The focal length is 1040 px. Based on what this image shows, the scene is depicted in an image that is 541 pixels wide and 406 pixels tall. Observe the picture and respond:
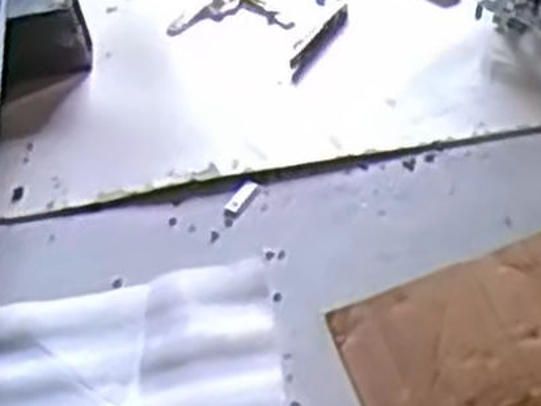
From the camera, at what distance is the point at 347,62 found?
131.2 centimetres

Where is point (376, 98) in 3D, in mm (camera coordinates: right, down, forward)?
(129, -126, 1255)

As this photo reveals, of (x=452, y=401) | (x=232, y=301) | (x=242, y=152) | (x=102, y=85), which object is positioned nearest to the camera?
(x=452, y=401)

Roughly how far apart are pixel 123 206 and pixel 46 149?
0.154 metres

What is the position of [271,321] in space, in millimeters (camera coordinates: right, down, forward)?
(2, 117, 1052)

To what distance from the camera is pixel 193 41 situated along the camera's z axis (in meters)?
1.393

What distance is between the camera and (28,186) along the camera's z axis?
1.264 metres

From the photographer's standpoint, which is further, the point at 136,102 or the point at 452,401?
the point at 136,102

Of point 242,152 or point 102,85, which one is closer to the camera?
point 242,152

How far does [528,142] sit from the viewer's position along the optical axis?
3.861 feet

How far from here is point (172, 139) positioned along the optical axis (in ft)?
4.098

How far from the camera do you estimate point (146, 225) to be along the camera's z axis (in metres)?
1.164

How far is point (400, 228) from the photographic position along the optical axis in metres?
1.123

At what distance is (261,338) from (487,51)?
1.611 feet

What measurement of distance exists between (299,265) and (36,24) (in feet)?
1.625

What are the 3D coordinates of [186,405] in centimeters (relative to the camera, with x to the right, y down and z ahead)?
(-7.7, 19.0, 100.8)

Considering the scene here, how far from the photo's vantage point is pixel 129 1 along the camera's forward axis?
1487 millimetres

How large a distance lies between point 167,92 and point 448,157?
370 mm

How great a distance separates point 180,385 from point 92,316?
0.127 meters

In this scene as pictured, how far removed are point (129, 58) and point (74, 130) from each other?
0.147 m

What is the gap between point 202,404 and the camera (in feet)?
3.303

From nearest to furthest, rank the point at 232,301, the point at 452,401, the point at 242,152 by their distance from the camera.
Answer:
1. the point at 452,401
2. the point at 232,301
3. the point at 242,152
